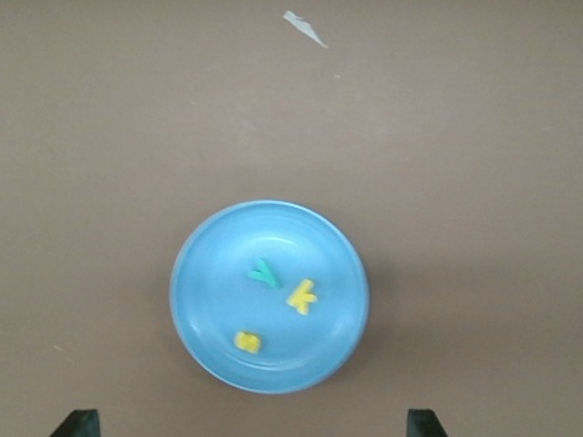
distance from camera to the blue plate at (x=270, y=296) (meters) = 0.541
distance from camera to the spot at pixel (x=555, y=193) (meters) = 0.527
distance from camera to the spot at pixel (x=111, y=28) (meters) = 0.532
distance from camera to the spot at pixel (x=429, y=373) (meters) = 0.545
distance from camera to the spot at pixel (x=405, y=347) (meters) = 0.544
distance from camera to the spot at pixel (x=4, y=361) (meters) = 0.562
